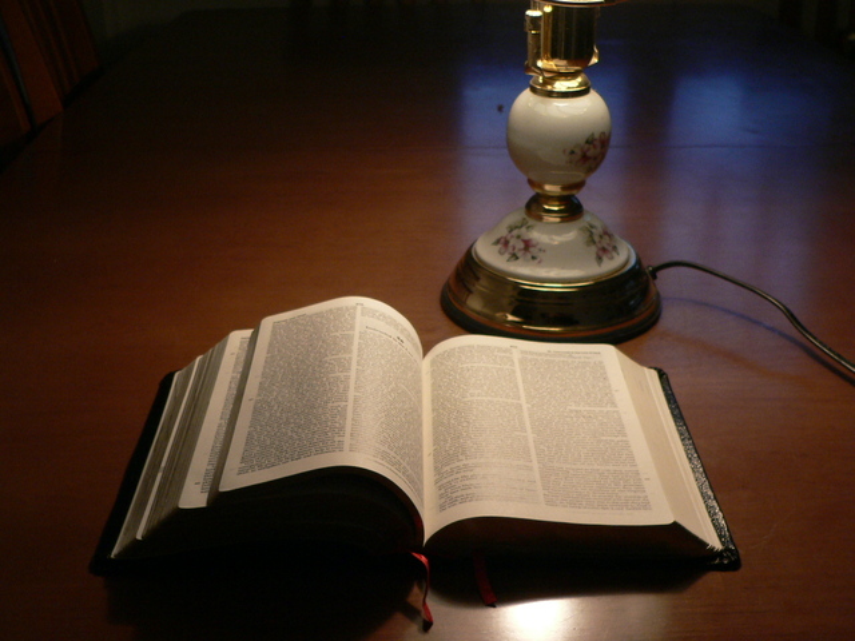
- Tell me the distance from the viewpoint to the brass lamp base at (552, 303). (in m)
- About 0.852 meters
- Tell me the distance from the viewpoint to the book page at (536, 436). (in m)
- About 0.734 meters
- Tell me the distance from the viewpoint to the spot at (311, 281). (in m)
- About 0.948 meters
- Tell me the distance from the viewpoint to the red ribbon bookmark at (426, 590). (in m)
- About 0.665 meters
